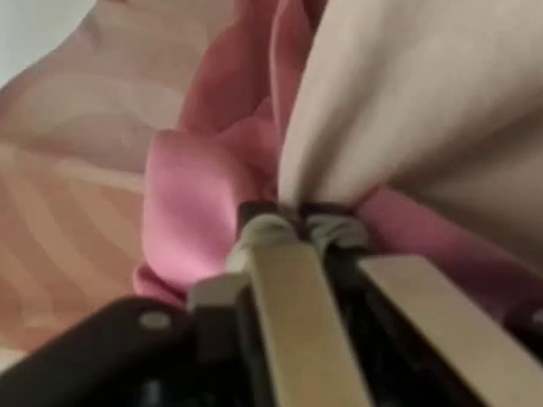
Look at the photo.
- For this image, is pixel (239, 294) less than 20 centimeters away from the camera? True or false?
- True.
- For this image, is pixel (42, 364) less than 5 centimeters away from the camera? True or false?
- False.
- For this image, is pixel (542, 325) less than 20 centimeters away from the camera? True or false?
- True.
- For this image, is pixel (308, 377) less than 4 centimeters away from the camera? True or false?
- False.
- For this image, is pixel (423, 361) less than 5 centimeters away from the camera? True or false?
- False.
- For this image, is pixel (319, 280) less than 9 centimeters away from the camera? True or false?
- False.
